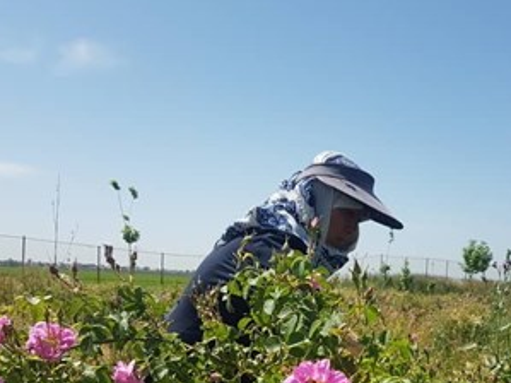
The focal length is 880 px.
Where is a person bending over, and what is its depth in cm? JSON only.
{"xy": [287, 226], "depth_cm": 206.9}
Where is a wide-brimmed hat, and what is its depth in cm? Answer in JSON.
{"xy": [352, 188], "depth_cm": 220.5}
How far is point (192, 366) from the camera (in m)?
1.243
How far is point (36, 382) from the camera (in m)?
1.186
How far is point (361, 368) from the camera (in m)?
1.201
